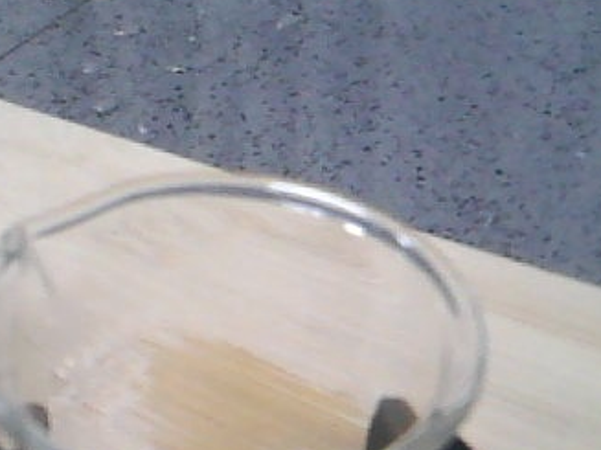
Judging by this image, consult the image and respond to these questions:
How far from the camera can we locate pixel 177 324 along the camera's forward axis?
0.172 metres

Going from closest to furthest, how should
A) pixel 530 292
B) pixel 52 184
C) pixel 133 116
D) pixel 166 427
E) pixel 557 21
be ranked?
pixel 166 427 → pixel 530 292 → pixel 52 184 → pixel 133 116 → pixel 557 21

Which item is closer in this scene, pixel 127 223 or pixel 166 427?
pixel 166 427

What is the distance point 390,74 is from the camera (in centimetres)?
27.9

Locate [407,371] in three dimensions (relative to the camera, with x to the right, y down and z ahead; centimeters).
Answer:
(1.9, 2.6, 16.4)

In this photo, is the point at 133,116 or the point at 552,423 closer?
the point at 552,423

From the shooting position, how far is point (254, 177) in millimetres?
222

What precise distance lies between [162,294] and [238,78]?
114mm

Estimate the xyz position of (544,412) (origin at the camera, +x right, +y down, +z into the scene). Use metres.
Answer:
(0.041, 0.031, 0.156)

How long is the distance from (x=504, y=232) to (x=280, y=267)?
0.061m

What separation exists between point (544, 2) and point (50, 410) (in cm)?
23.9

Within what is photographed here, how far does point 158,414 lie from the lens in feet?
0.497

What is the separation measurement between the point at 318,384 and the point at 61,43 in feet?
0.580

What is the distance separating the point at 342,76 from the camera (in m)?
0.277

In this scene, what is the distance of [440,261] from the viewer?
187 millimetres

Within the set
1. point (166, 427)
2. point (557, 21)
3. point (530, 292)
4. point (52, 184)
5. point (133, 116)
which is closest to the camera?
point (166, 427)

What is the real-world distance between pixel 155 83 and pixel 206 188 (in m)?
0.075

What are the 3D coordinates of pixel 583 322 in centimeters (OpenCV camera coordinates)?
(5.2, 1.8, 17.3)

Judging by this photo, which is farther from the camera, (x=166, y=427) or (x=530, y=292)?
(x=530, y=292)

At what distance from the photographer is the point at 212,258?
19.0 cm

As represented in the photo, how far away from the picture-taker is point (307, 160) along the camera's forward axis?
24.1cm

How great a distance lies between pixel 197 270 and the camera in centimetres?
18.7

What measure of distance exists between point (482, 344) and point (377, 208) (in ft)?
0.219
